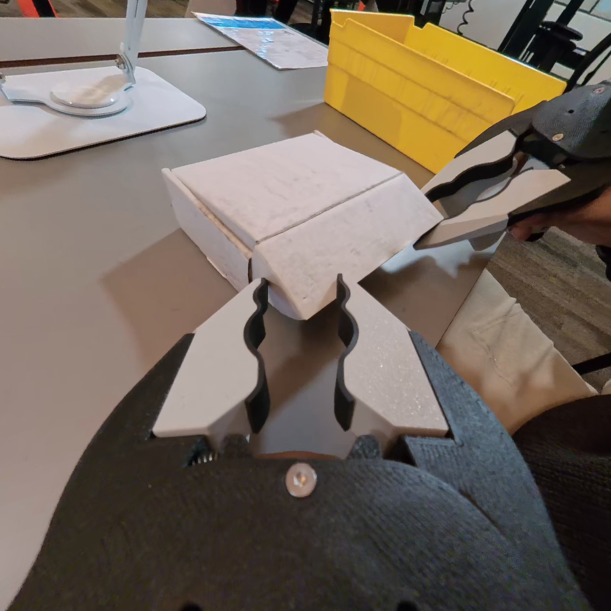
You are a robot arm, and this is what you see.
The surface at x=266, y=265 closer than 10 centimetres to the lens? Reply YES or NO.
NO
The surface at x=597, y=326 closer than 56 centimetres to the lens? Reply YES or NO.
NO
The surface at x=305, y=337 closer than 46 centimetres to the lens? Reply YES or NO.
YES
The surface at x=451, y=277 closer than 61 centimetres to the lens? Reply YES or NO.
YES
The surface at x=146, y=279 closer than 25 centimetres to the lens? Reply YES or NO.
YES
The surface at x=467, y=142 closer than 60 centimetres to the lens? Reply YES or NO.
YES
